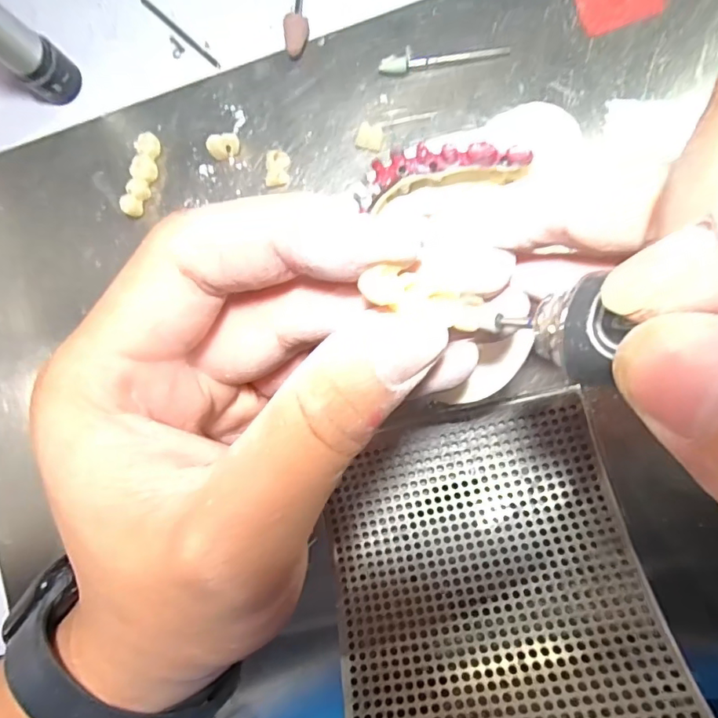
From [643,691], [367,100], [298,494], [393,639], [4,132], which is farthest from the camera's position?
[4,132]

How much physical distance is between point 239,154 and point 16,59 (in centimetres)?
8.5

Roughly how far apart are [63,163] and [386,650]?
0.23 m

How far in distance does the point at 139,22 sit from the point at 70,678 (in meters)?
0.24

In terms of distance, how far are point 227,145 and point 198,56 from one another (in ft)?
0.14

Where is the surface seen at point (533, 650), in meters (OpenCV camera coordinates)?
(0.053, 0.089, 0.152)

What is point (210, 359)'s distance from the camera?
0.12m

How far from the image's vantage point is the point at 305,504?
103 mm

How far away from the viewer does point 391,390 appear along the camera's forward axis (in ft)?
0.36

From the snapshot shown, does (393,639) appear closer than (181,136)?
Yes

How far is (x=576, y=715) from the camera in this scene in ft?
0.45

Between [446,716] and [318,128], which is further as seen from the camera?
[318,128]

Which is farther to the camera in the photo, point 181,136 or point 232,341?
point 181,136

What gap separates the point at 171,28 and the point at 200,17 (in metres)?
0.01

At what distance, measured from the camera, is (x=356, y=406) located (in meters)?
0.10

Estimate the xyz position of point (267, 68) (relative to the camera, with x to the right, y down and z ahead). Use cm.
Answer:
(-3.6, -11.2, 20.9)

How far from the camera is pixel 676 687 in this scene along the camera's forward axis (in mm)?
136

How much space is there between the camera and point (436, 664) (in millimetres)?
156

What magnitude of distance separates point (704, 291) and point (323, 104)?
172 mm

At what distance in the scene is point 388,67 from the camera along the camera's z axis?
0.657ft

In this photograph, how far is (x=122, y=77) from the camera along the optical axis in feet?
0.71

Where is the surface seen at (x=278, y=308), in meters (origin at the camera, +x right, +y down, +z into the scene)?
(-0.018, -0.011, 0.116)

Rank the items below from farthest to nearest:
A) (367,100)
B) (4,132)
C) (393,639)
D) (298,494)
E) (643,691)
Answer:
(4,132), (367,100), (393,639), (643,691), (298,494)
